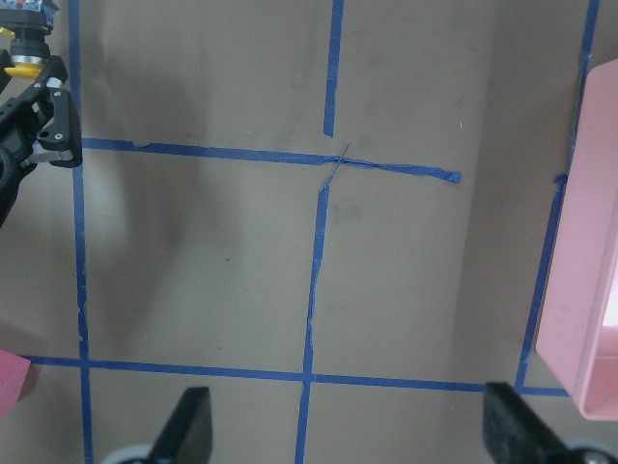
(1) Where along the depth axis is point [338, 44], counting from the camera?
A: 89.1 cm
B: 41.6 cm
Solution: B
(2) which one closer to camera, point [601, 113] or point [600, 365]?
A: point [600, 365]
B: point [601, 113]
Solution: B
(3) How do point [226, 60] and point [28, 426] compare, which is closer to the camera?
A: point [28, 426]
B: point [226, 60]
Solution: B
(4) Say the depth of point [278, 239].
A: 45.9 cm
B: 193.6 cm
C: 22.3 cm
D: 94.3 cm
Solution: A
(5) Tell me the distance from the viewpoint to point [36, 394].
A: 49.8 cm
B: 28.1 cm
Solution: A
(6) Any idea how far point [278, 239] is from point [36, 394]?
A: 32.7 cm
B: 155.4 cm
C: 71.3 cm
Solution: A
(7) What is the direct line distance between point [600, 365] and point [226, 60]?
A: 76.3 cm
B: 49.6 cm
Solution: B
